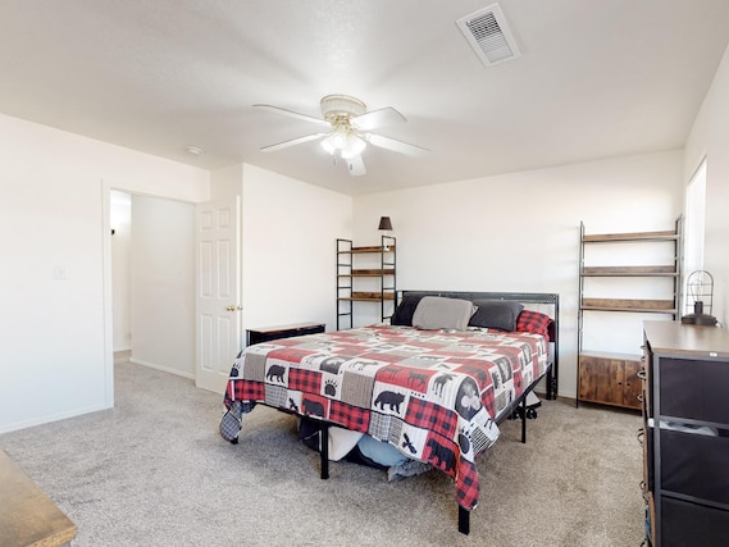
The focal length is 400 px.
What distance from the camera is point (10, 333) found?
10.2 feet

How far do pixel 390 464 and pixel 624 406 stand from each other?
2.53m

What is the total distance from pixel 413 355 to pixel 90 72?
274 centimetres

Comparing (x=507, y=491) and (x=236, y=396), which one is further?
(x=236, y=396)

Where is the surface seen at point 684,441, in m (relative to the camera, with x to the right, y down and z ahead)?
(1.07, 0.56, 1.38)

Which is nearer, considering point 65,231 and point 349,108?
point 349,108

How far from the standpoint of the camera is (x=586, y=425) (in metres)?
3.48

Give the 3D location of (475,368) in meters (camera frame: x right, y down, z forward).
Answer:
(0.67, 0.58, 2.45)

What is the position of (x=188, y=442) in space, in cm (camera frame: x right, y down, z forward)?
(-134, 129, 298)

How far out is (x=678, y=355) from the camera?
4.54 ft

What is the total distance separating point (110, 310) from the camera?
3.74 meters

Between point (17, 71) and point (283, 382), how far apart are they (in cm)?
256

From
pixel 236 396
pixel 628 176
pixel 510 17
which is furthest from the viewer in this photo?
pixel 628 176

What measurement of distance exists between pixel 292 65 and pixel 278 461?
254 centimetres

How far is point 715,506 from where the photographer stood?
134 cm

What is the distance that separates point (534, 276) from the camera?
15.0 ft

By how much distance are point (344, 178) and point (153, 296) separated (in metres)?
3.09

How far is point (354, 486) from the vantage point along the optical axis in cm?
242

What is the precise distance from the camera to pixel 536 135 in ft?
11.4

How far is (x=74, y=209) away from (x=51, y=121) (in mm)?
747

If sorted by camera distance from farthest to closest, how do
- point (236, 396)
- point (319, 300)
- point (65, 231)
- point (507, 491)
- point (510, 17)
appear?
point (319, 300) > point (65, 231) > point (236, 396) > point (507, 491) > point (510, 17)

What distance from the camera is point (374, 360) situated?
2.63 m

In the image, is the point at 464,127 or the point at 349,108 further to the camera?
the point at 464,127
